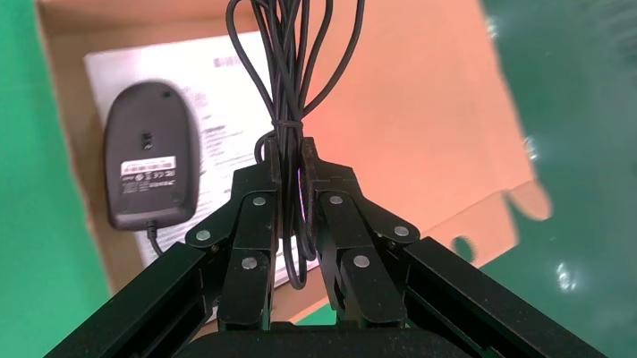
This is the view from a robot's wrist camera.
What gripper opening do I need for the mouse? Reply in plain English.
About 6.0 centimeters across.
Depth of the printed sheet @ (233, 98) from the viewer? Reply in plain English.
The printed sheet sits about 32.1 centimeters away.
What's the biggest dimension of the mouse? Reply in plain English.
Estimated 10.9 centimeters.
